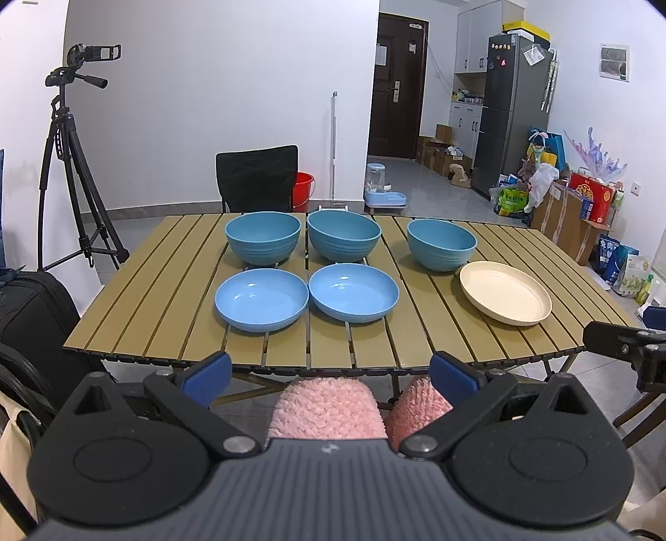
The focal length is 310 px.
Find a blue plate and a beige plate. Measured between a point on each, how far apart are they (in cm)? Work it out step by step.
Blue plate: at (257, 299), depth ≈ 48.7 cm
Beige plate: at (500, 290), depth ≈ 54.7 cm
Gap in the image plane ≈ 44.7 cm
Depth gap = 54.7 - 48.7 = 6.0 cm
Straight-line distance = √(gap in the image plane² + depth gap²) = √(44.7² + 6.0²) = 45.1 cm
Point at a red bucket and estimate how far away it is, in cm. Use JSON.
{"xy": [301, 194], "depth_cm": 182.2}
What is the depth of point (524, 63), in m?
1.975
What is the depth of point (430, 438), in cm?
6.1
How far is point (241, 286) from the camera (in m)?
0.499
